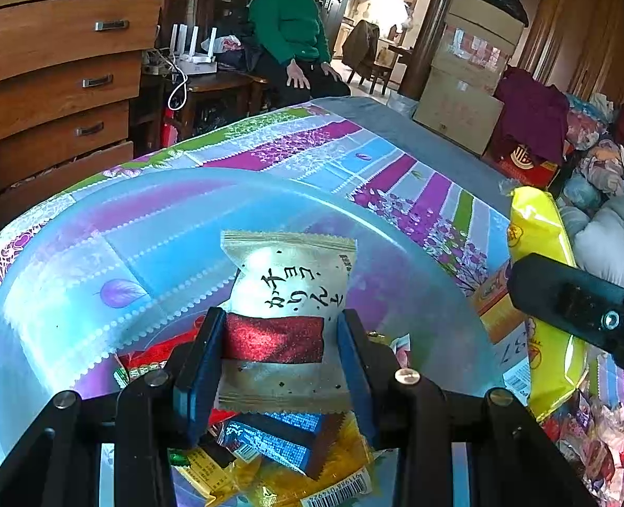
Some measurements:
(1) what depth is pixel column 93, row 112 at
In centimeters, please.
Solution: It's 78.7 centimeters away.
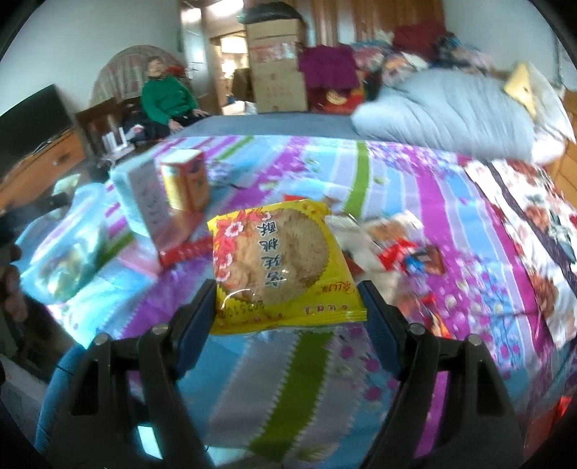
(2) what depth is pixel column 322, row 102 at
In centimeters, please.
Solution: It's 147.2 centimeters away.
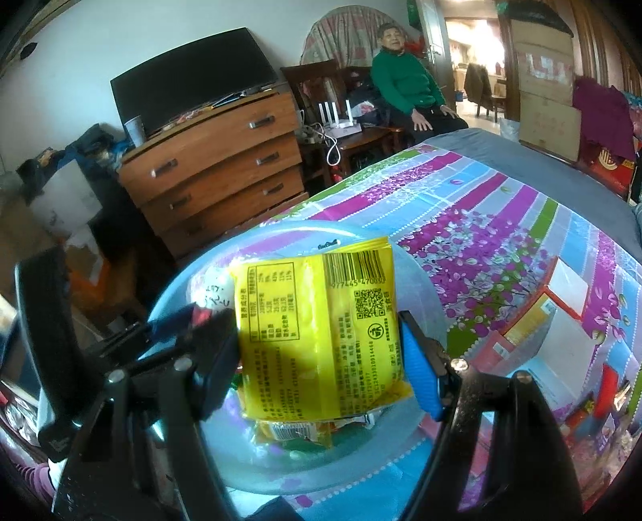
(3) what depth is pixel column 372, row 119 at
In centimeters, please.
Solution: It's 140.9 centimeters away.
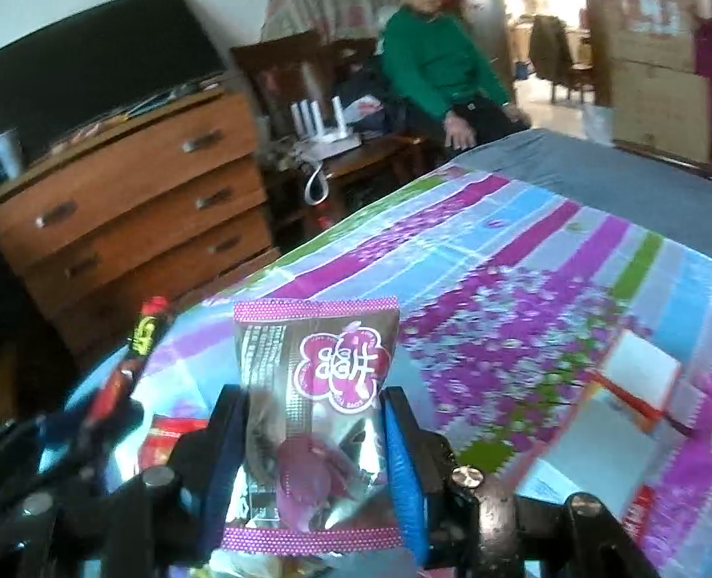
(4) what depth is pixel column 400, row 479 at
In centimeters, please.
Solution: It's 9.2 centimeters away.
